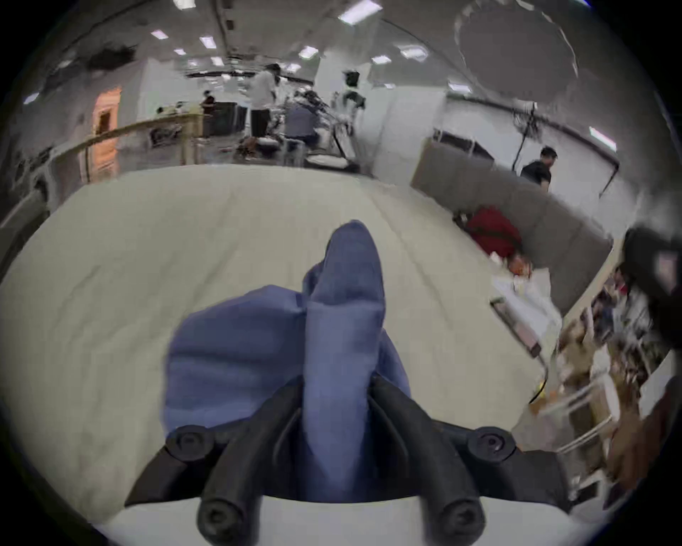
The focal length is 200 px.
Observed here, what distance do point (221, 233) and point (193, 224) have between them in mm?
80

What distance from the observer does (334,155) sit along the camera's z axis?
7.648 feet

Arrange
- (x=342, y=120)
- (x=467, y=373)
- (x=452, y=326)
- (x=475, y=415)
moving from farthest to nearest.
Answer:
(x=342, y=120) > (x=452, y=326) > (x=467, y=373) > (x=475, y=415)

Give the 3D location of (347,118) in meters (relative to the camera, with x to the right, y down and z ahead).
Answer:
(0.074, -1.811, 1.909)

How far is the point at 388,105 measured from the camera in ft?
8.169

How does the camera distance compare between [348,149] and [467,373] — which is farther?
[348,149]

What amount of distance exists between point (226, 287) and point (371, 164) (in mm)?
3517

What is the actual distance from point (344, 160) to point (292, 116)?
102.5cm

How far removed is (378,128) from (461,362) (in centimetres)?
365.7

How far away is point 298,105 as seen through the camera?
2.047 meters

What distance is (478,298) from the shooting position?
14.61 inches

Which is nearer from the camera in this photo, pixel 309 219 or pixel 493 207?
pixel 309 219

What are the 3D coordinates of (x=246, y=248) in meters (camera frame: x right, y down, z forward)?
(-0.158, -0.042, 0.311)

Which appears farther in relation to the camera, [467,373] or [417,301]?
[417,301]

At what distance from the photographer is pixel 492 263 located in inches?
21.91

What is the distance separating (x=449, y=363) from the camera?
0.752 ft

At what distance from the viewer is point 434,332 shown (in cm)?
26.8

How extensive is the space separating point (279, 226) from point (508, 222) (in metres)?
0.796

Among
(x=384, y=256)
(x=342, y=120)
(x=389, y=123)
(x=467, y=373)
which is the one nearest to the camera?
(x=467, y=373)

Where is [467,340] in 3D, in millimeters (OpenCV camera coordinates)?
(200, 106, 270)

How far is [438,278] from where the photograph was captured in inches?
15.27

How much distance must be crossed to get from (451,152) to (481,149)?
361.9cm

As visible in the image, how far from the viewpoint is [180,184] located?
0.496 m
